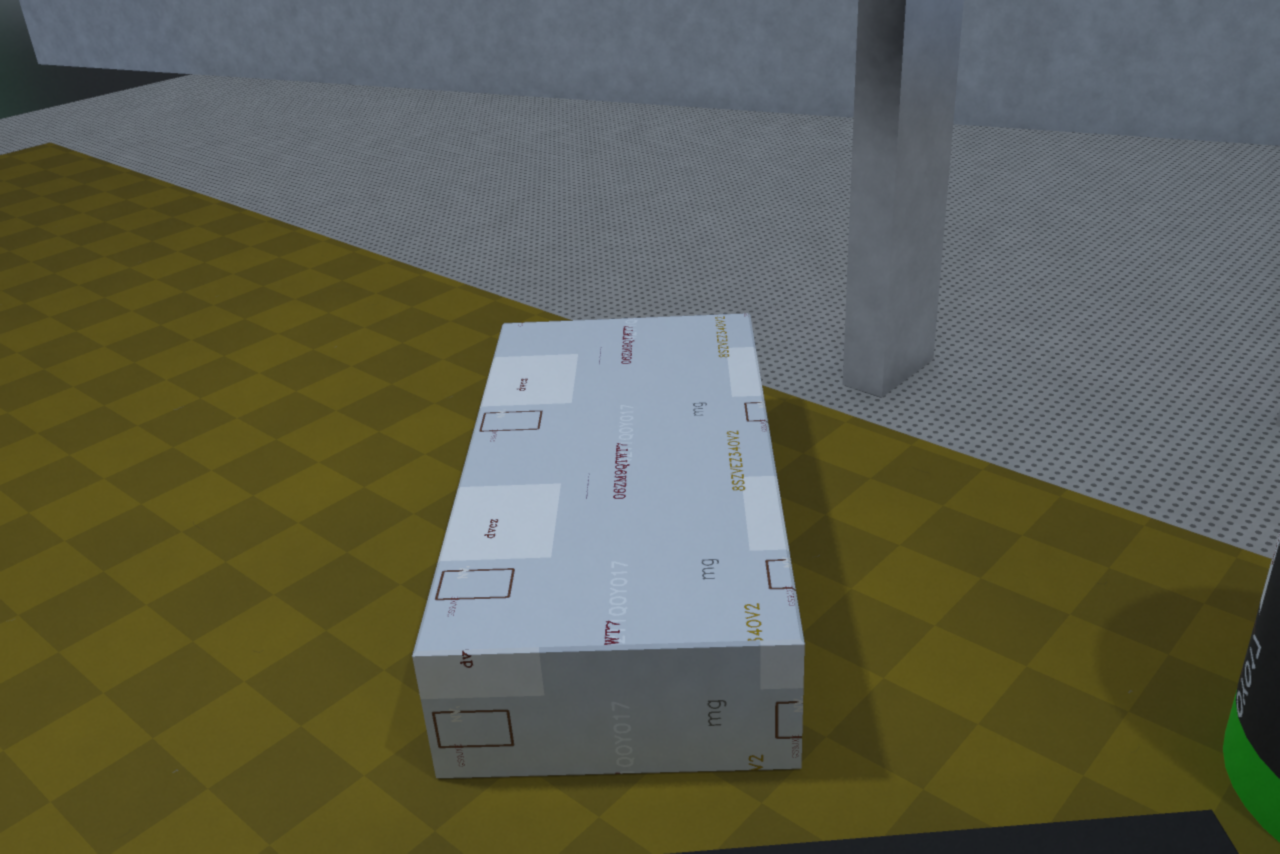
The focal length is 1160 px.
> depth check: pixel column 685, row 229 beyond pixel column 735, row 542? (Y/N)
Y.
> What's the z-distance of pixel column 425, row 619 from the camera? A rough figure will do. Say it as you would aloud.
Twenty-six centimetres.
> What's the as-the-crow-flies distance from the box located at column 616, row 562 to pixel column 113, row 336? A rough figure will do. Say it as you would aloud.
Thirty-two centimetres.
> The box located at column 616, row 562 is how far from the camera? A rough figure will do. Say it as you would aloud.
Twenty-eight centimetres.
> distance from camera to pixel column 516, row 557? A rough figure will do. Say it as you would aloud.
Twenty-eight centimetres.
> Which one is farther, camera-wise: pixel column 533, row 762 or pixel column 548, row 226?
Pixel column 548, row 226.
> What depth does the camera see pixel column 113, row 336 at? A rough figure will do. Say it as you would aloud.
Fifty centimetres.
